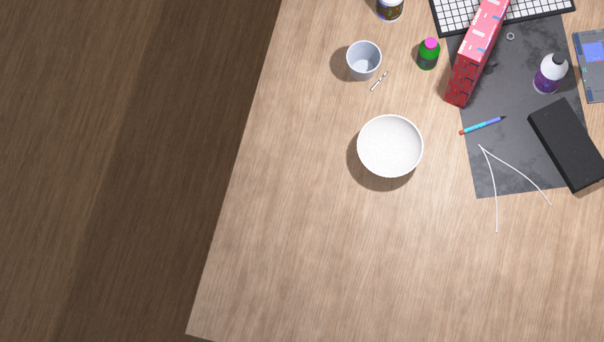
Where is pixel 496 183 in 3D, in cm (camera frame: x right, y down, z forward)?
(47.5, 3.0, 267.1)

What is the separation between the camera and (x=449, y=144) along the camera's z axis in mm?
2704

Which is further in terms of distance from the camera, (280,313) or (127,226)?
(127,226)

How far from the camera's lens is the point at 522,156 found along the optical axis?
105.93 inches

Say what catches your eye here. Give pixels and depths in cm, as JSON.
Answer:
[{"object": "bottle", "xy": [428, 53], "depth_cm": 268.1}]

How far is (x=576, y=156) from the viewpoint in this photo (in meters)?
2.652

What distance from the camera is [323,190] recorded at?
8.769 ft

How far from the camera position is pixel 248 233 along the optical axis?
2643 millimetres

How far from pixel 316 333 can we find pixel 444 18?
0.865 metres

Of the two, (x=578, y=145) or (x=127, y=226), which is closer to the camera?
(x=578, y=145)

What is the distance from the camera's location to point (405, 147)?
2.696 metres

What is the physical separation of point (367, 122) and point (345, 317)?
0.471 meters

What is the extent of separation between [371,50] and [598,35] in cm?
58.0

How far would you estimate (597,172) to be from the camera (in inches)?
103.90

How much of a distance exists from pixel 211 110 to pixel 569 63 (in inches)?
45.59

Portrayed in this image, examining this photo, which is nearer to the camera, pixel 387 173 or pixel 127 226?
pixel 387 173

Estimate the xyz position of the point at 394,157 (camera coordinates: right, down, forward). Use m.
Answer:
(0.228, -0.032, 2.691)

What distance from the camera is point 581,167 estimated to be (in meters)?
2.643
